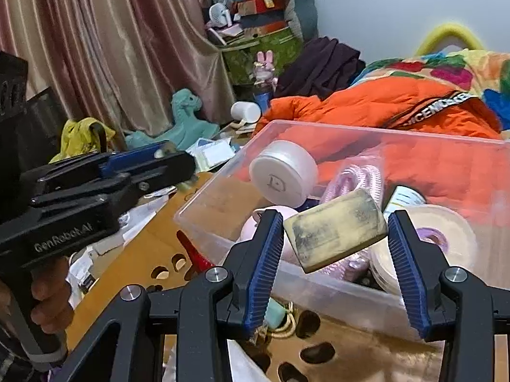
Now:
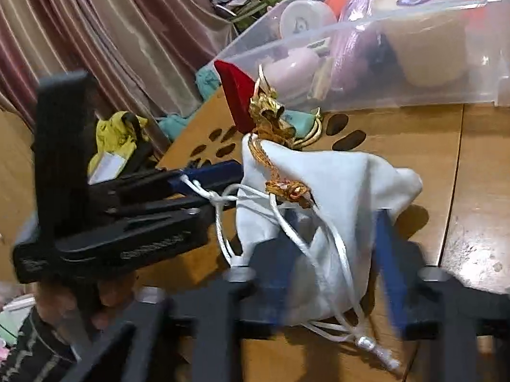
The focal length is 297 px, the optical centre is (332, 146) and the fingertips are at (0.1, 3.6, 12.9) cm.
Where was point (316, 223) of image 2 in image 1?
out of view
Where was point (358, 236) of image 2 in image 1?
out of view
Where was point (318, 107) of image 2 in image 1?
[291, 302]
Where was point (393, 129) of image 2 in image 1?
[361, 356]
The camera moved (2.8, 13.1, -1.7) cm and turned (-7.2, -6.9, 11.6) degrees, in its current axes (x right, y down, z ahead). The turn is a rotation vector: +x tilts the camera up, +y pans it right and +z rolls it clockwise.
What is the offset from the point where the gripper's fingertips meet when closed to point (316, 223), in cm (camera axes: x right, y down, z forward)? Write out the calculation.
Same point in image 1: out of view, so can't triangulate
Estimated depth ~ 11.8 cm
Right of the camera ~ -0.7 cm
Down from the camera ~ 3.2 cm
Offset = (right, down, depth) - fingertips = (-0.7, 3.2, 11.8) - (0.1, 3.6, 12.9) = (-0.8, -0.4, -1.1) cm
Between the fingers? yes
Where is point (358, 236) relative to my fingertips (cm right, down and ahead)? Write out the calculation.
Same point in image 1: out of view, so can't triangulate
Estimated depth ~ 11.8 cm
Right of the camera = (x - centre x) * depth / focal length = (358 - 332) * 11.8 / 297 = 1.0 cm
Down from the camera = (y - centre y) * depth / focal length = (236 - 146) * 11.8 / 297 = 3.6 cm
Offset = (right, down, depth) - fingertips = (1.0, 3.6, 11.8) - (0.1, 3.6, 12.9) = (0.9, 0.0, -1.1) cm
Between the fingers? yes
